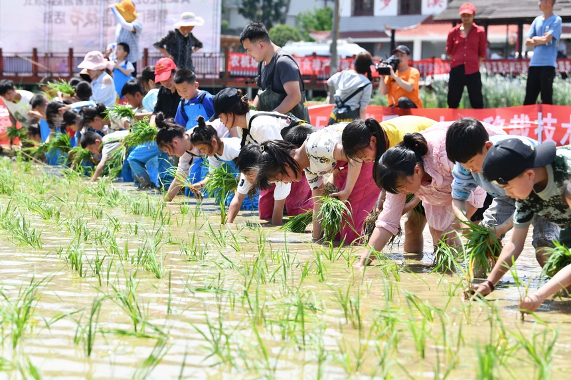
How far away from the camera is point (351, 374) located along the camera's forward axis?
4512 millimetres

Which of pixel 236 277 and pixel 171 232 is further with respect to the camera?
pixel 171 232

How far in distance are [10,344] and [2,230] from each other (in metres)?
4.60

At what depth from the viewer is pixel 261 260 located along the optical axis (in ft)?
24.9

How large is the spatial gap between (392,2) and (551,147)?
74.5 meters

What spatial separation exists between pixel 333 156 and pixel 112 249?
5.42 feet

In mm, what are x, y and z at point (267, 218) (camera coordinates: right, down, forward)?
(-154, 240, 11711)

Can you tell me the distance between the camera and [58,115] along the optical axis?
19344 millimetres

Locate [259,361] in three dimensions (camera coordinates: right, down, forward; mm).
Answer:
(-87, 570, 4609)

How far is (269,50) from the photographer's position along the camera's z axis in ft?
41.1

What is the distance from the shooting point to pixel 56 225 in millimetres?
9891

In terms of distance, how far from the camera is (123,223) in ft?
34.1

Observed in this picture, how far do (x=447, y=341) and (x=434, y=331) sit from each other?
1.42 feet

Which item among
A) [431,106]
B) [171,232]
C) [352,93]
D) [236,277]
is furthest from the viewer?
[431,106]

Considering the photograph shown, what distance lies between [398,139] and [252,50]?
4.25m

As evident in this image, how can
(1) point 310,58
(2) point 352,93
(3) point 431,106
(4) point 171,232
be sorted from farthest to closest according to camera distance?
(1) point 310,58 > (3) point 431,106 > (2) point 352,93 > (4) point 171,232

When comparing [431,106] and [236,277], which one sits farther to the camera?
[431,106]

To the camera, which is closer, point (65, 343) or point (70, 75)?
point (65, 343)

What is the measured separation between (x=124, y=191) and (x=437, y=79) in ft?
56.2

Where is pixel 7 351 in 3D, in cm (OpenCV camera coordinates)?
(-96, 56, 482)

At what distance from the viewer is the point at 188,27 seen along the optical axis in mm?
17469

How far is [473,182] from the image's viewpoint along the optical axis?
7.23 m

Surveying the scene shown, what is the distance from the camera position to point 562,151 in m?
6.09
